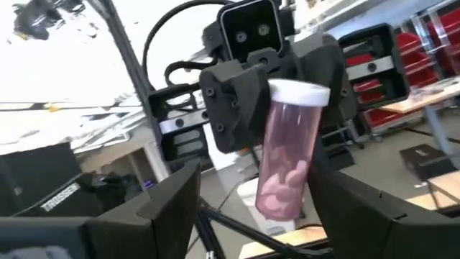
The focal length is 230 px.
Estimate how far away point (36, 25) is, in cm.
226.2
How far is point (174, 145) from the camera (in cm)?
18.3
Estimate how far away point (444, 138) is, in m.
2.223
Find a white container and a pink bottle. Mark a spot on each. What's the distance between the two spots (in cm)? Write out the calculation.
White container: pixel (274, 227), depth ≈ 240.4 cm
Pink bottle: pixel (299, 97), depth ≈ 9.2 cm
Difference in the image plane ≈ 110.6 cm
Depth difference = 240.4 - 9.2 = 231.2 cm
Straight-line distance = sqrt(difference in the image plane^2 + depth difference^2) = sqrt(110.6^2 + 231.2^2) = 256.3 cm
